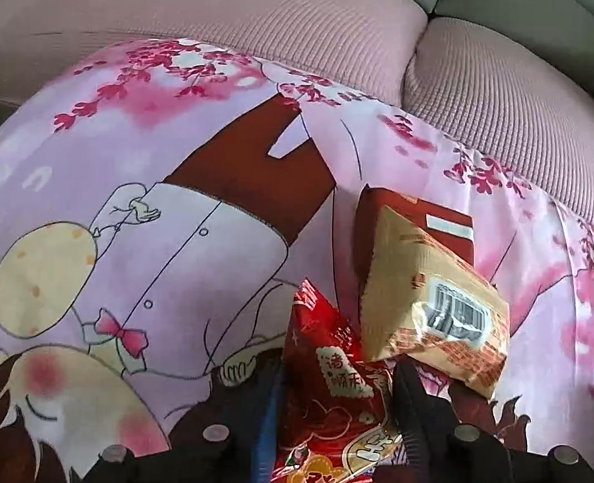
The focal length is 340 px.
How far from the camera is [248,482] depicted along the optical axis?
2.42 inches

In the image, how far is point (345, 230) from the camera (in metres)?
0.18

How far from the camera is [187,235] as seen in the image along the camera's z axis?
160 mm

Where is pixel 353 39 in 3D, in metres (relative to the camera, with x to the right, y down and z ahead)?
(0.061, -0.251, 0.365)

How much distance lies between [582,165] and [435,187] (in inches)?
10.74

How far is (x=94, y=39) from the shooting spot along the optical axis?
1.088ft

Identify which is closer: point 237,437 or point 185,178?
point 237,437

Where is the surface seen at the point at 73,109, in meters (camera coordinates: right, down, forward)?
(-0.166, -0.102, 0.200)

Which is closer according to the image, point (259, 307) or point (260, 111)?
point (259, 307)

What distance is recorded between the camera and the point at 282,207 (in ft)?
0.59

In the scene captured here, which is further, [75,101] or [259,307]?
[75,101]

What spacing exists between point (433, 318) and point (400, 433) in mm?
43

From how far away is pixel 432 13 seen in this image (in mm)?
641

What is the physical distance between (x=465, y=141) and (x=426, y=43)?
297mm

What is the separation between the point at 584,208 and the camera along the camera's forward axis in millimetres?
276

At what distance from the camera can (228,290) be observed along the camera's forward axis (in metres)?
0.15

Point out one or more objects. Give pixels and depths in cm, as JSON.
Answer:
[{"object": "red box", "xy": [442, 222], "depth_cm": 17.3}, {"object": "red packet", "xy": [327, 434], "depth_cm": 9.6}]

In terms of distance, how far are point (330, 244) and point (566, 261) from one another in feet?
0.68
